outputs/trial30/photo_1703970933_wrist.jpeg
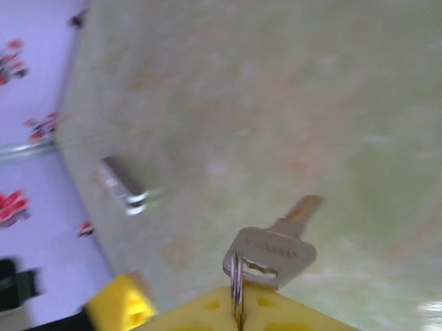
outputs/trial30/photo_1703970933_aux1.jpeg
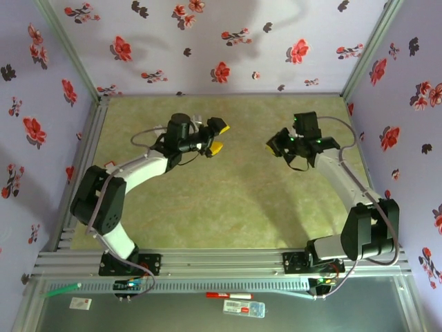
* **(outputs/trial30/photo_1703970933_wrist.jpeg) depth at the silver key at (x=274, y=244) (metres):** 0.110
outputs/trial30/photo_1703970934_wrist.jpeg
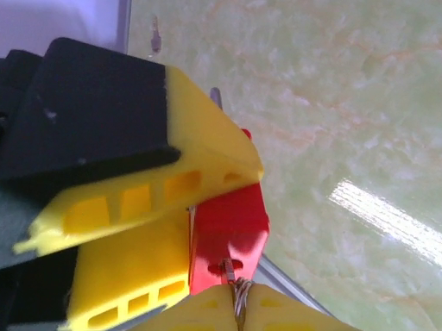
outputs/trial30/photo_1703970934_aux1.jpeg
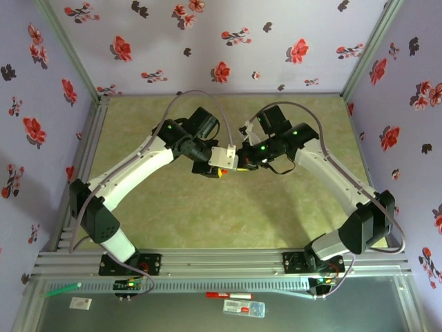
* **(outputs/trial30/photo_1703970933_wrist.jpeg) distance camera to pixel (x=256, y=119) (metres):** 0.304
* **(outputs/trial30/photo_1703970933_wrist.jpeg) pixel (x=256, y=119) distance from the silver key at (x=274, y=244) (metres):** 0.206
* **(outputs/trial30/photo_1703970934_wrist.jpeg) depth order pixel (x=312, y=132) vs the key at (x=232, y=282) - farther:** pixel (x=312, y=132)
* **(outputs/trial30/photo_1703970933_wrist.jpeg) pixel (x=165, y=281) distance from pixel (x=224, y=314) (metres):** 0.498
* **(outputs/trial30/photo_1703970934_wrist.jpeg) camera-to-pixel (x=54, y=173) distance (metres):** 0.064
